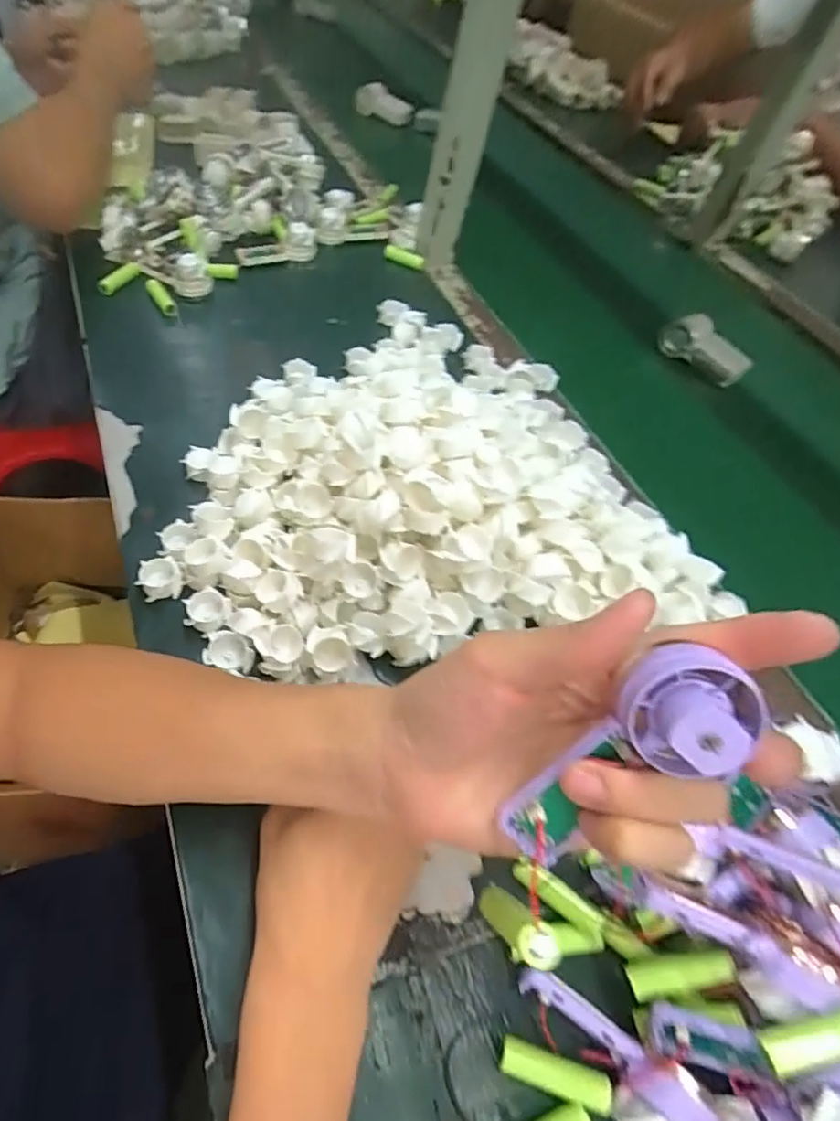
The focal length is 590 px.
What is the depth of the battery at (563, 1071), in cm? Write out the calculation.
Opposite edges: (500, 1051), (613, 1100)
Actual size ~ 5.8 cm
Apparent size = sqrt((613 - 500)**2 + (1100 - 1051)**2) = 123 px
Depth = focal length * actual size / apparent size = 590 * 5.8 / 123 = 27.8 cm
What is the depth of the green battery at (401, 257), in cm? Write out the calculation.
Opposite edges: (383, 250), (423, 264)
Actual size ~ 5.2 cm
Apparent size = sqrt((423 - 383)**2 + (264 - 250)**2) = 42 px
Depth = focal length * actual size / apparent size = 590 * 5.2 / 42 = 73.0 cm
